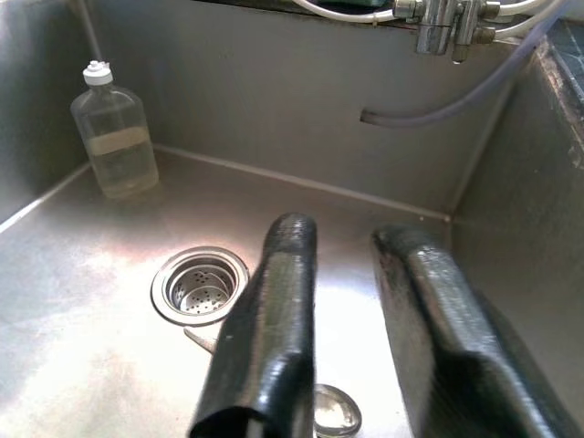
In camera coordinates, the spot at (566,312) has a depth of 0.178 meters.
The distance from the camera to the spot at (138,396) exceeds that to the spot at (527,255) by 0.078 meters.
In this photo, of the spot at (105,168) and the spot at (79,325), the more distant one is the spot at (105,168).
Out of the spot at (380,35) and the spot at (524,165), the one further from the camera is the spot at (380,35).
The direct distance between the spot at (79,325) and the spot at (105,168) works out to 0.196 meters.
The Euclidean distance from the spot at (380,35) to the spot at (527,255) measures 0.251 meters.
